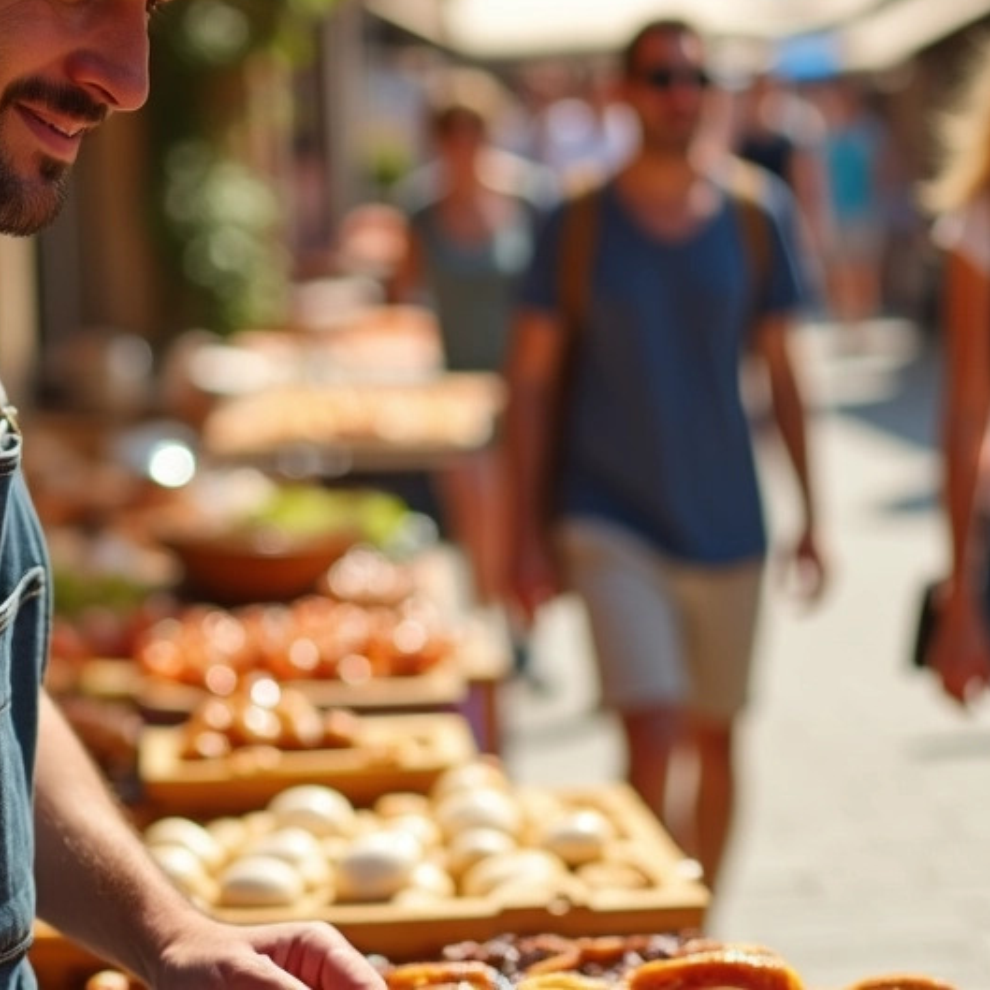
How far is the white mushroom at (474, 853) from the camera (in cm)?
326.7
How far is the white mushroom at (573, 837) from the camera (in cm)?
327.7
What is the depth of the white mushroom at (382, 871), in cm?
314.8
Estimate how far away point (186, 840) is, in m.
3.424
